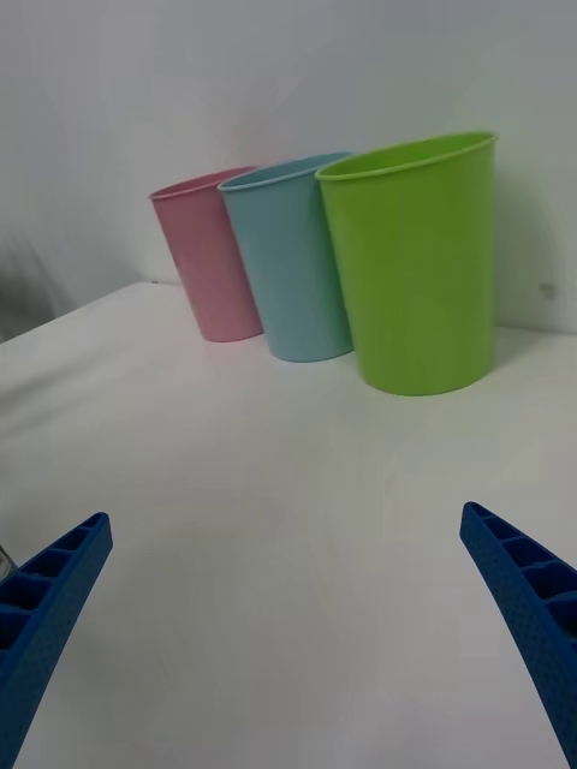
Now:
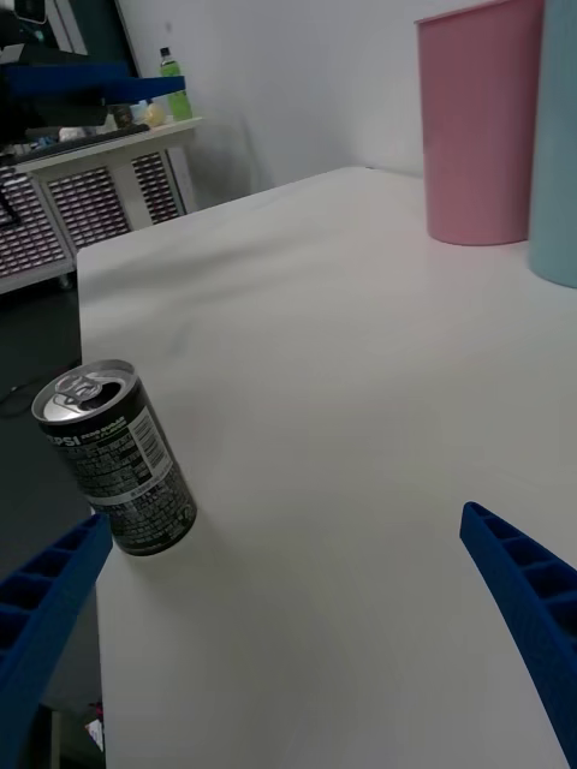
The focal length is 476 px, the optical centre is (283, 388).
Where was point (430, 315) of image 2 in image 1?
[205, 402]
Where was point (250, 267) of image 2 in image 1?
[59, 390]
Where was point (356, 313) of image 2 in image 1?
[151, 412]
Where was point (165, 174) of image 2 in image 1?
out of view
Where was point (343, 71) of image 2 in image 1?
[113, 210]
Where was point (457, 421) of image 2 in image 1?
[225, 475]
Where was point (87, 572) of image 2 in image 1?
on the gripper
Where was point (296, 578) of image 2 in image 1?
[125, 613]
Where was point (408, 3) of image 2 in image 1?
[149, 166]
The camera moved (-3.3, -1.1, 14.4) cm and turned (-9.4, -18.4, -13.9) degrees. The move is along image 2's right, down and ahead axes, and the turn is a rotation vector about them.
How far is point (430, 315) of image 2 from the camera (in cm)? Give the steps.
Match in image 1: (205, 402)
Lens distortion: small
With the camera's turn undone = (205, 402) rotated by (9.4, 18.4, 13.9) degrees = (367, 323)
Disparity in x = 367 − 430 = -63 px
Pixels from centre = 367 − 283 = 84 px
Depth = (focal length × move right − pixels from centre × move ahead) / disparity = (476 × (-3.3) − 84 × 14.4) / (-63) = (-1570.8 − 1209.6) / (-63) = -2780.4 / (-63) = 44.1 cm
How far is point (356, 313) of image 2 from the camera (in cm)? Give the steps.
Match in image 1: (151, 412)
Lens distortion: small
With the camera's turn undone = (151, 412) rotated by (9.4, 18.4, 13.9) degrees = (313, 321)
Disparity in x = 313 − 356 = -43 px
Pixels from centre = 313 − 283 = 30 px
Depth = (focal length × move right − pixels from centre × move ahead) / disparity = (476 × (-3.3) − 30 × 14.4) / (-43) = (-1570.8 − 432) / (-43) = -2002.8 / (-43) = 46.6 cm
